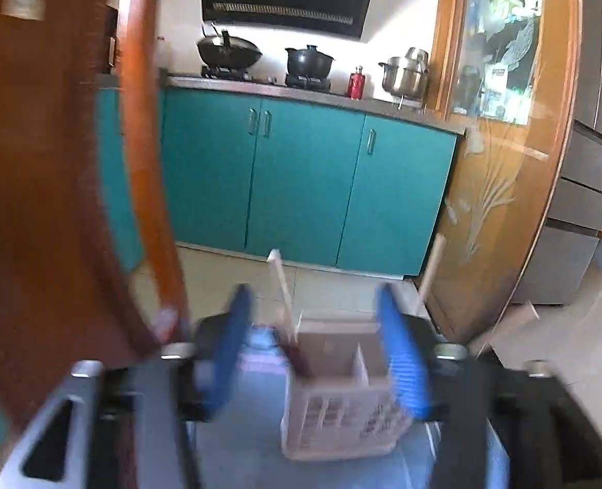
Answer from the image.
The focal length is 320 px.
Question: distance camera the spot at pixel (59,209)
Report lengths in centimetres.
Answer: 15.8 cm.

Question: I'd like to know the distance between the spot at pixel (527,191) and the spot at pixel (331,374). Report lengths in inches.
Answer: 33.0 in.

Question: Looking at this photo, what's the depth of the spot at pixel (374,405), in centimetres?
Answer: 25.4 cm.

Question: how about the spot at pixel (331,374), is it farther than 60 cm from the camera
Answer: No.

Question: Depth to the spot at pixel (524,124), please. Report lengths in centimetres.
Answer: 78.2 cm.

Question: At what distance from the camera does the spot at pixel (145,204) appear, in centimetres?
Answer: 30.1 cm.

